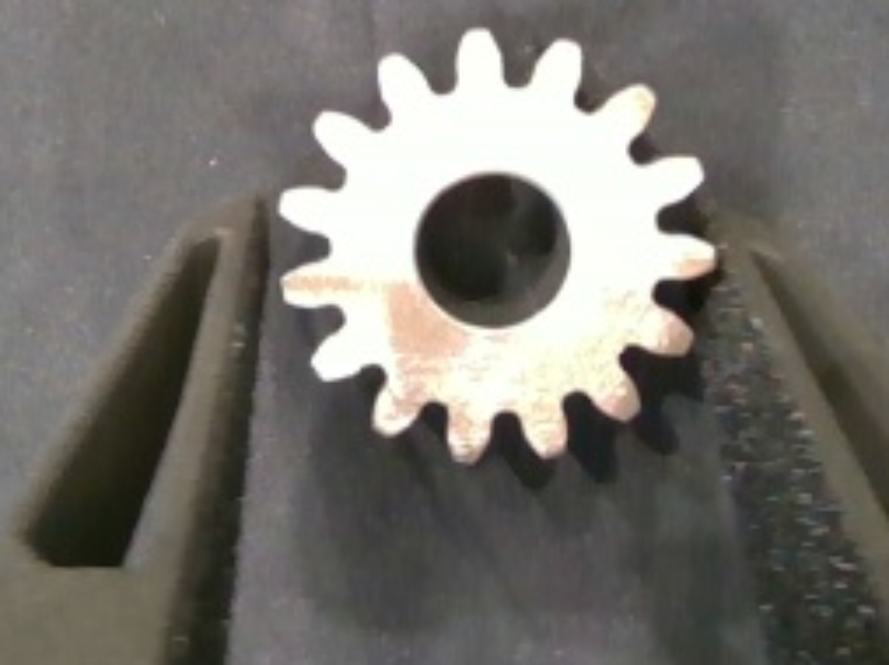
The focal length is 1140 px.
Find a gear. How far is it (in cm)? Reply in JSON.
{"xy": [495, 131], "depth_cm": 11.4}
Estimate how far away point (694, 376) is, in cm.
13.5
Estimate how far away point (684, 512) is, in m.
0.137
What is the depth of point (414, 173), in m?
0.114
